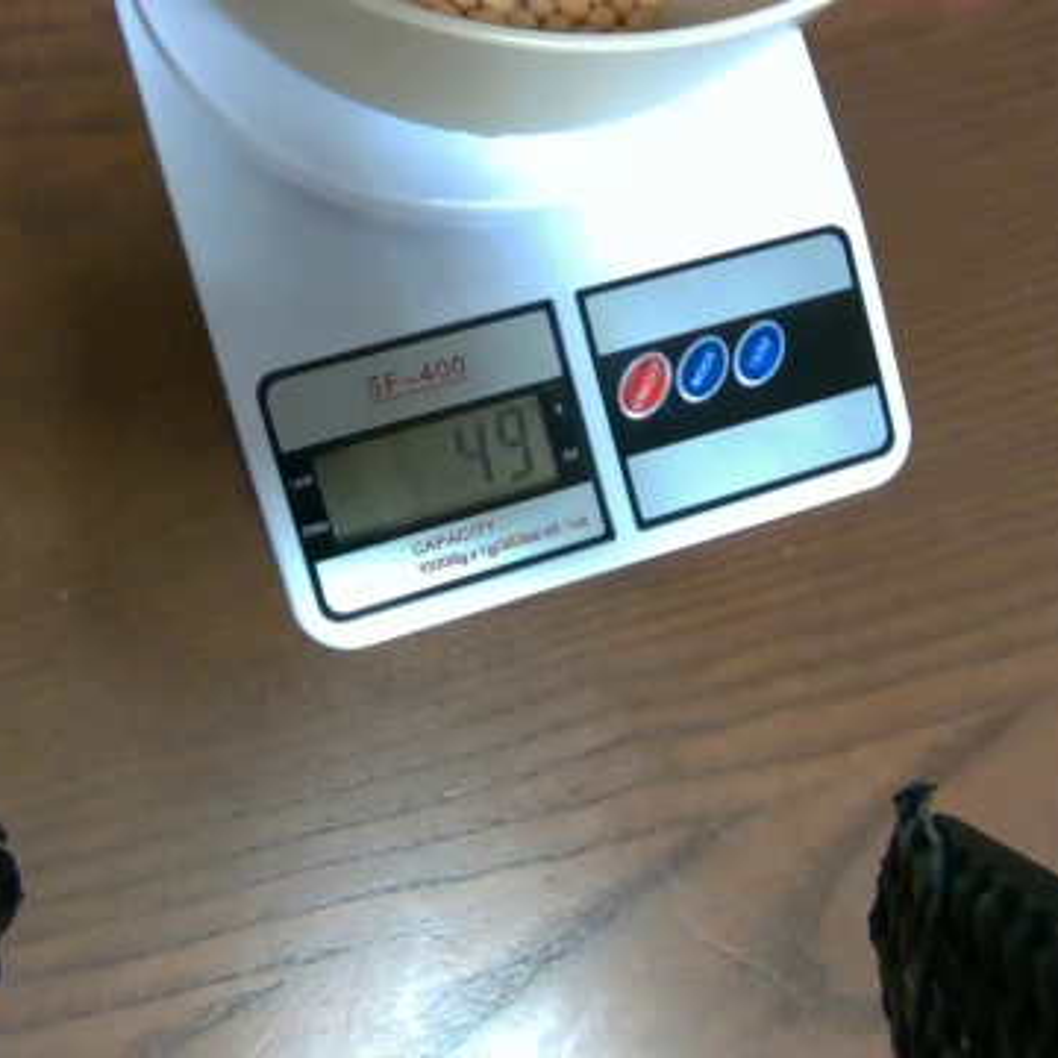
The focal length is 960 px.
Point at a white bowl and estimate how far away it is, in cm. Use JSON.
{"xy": [465, 74], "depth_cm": 14.1}
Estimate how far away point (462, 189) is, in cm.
20.3
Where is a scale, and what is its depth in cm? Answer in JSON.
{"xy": [551, 324], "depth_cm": 21.0}
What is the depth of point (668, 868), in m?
0.224
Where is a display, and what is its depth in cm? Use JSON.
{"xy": [474, 456], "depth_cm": 20.9}
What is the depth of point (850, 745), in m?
0.232
